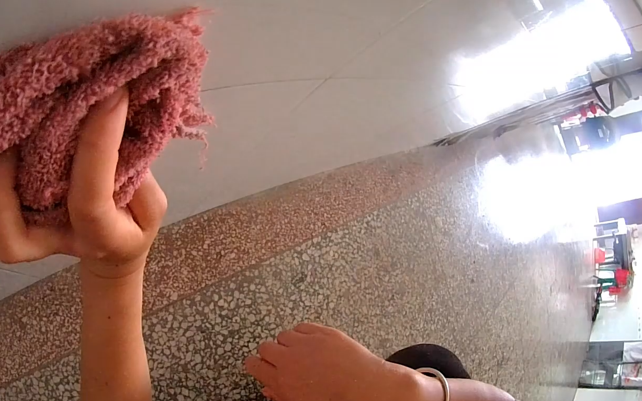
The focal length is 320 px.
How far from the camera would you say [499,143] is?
1.758m

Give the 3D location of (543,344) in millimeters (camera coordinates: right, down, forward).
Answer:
(1530, 847, 1621)

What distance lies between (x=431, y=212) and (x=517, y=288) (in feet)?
2.782

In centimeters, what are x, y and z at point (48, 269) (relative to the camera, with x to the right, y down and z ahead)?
(-45.2, 9.1, 38.6)

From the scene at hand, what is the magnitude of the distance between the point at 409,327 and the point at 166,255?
0.687 m

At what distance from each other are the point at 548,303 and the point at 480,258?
3.932 feet

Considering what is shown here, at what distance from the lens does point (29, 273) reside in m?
0.363

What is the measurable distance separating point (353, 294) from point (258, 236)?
28.4cm

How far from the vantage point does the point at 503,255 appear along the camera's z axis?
4.419ft

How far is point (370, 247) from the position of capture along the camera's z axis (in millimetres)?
836

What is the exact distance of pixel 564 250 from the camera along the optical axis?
235.2 cm

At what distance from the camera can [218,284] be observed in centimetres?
57.6

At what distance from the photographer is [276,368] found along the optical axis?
0.241m

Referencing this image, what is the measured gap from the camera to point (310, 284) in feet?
2.286

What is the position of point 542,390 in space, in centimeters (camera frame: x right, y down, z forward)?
(163.2, 120.8, 158.5)

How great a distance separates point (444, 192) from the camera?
1.126 m

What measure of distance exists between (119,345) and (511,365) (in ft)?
5.509
